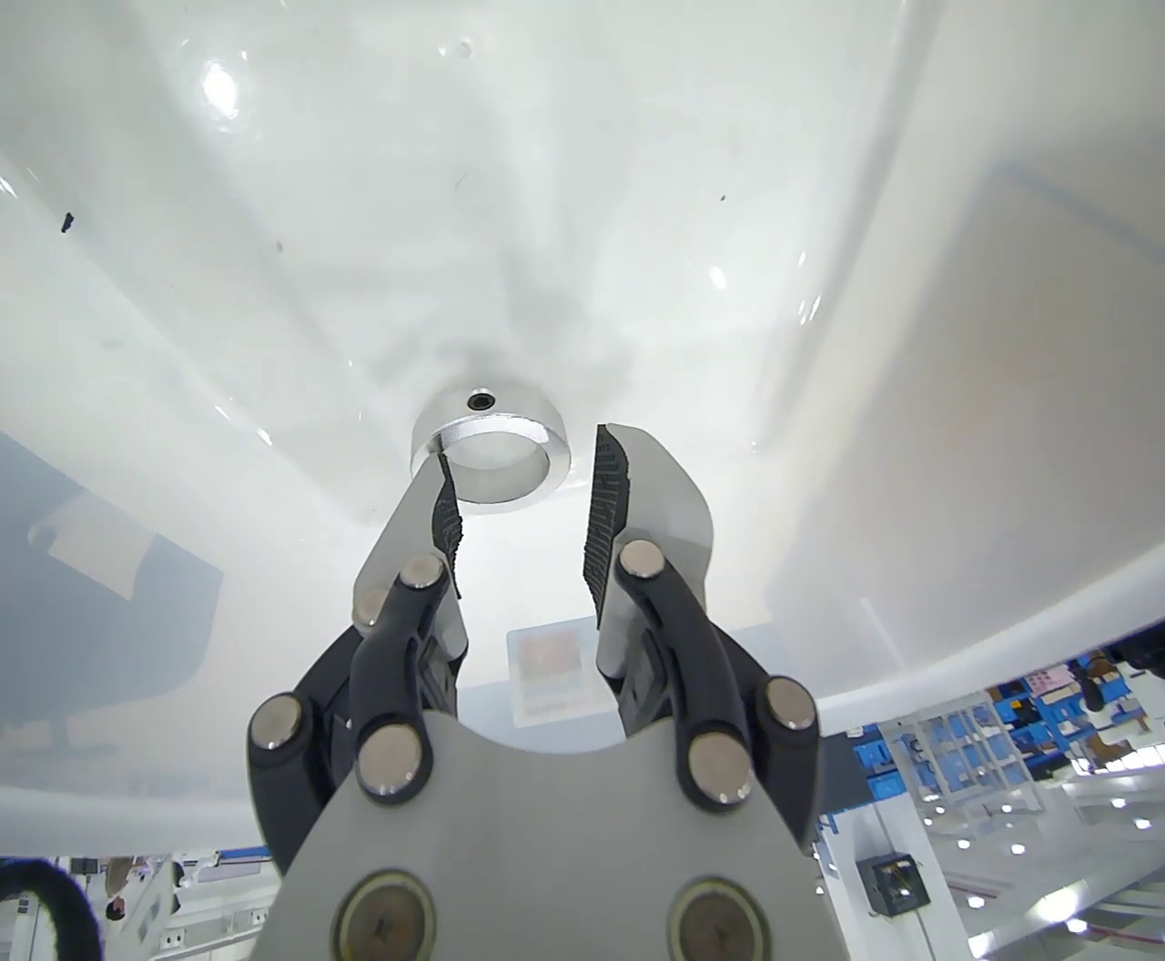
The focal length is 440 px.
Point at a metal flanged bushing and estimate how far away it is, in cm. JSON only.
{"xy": [511, 465], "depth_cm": 14.9}
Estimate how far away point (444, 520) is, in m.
0.11
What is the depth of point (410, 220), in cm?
9.2
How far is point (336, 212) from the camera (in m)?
0.09
